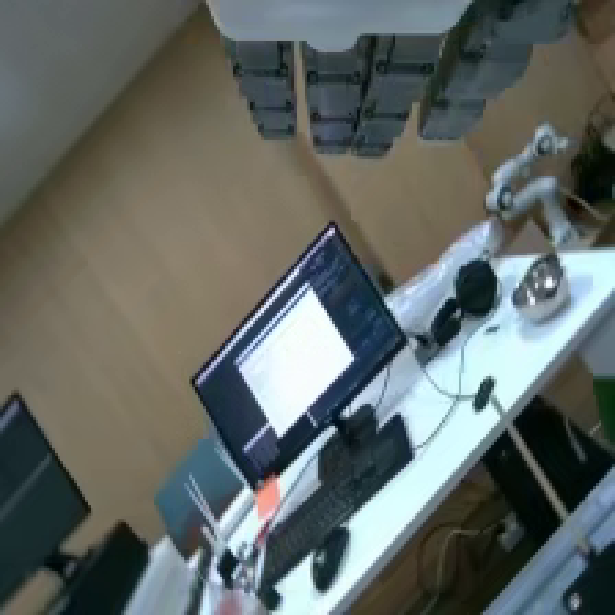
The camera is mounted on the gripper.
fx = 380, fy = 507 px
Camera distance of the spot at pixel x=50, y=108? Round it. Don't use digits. Two hundred forty-four centimetres
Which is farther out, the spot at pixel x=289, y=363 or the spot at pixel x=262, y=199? The spot at pixel x=262, y=199
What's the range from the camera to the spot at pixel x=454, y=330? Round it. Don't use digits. One hundred one centimetres
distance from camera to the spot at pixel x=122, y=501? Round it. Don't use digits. Two hundred eighty-nine centimetres
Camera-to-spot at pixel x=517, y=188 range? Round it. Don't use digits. Two hundred seventy-three centimetres
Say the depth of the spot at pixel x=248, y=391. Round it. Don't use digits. One hundred nine centimetres
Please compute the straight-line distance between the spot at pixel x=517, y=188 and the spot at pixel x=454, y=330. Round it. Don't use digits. Two hundred seventeen centimetres
